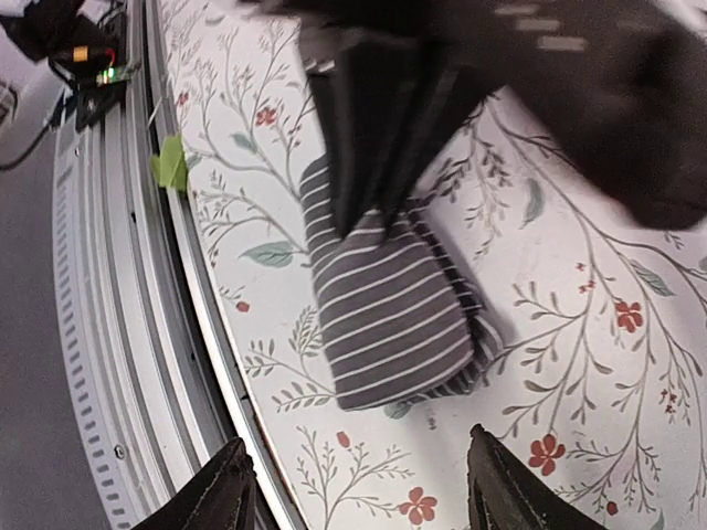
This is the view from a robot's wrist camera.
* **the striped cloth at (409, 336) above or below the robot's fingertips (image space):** above
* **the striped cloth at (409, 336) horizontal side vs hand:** right
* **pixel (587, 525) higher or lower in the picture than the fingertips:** lower
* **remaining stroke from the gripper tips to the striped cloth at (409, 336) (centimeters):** 4.3
